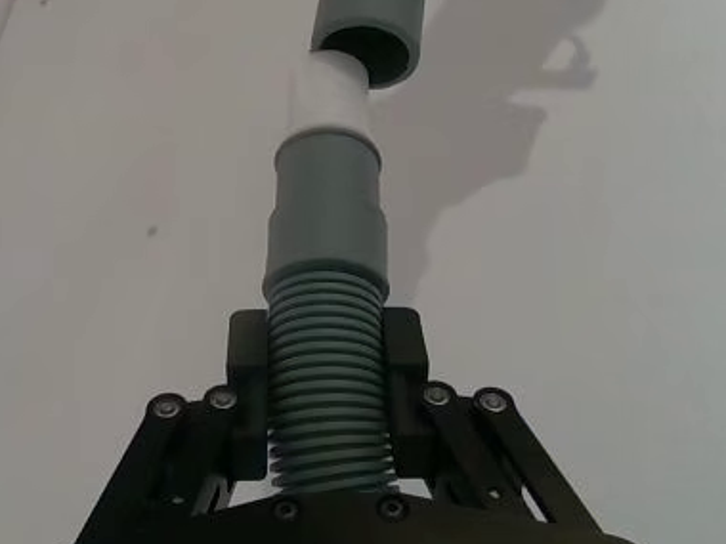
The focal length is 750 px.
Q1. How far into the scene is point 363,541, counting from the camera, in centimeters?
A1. 10.1 cm, roughly.

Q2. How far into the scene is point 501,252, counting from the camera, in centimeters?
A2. 27.3 cm, roughly.

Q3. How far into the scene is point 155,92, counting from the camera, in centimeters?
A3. 39.7 cm, roughly.

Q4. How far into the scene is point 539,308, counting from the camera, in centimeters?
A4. 25.7 cm, roughly.

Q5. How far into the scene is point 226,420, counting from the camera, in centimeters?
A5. 13.7 cm, roughly.

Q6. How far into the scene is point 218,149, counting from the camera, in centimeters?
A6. 35.6 cm, roughly.

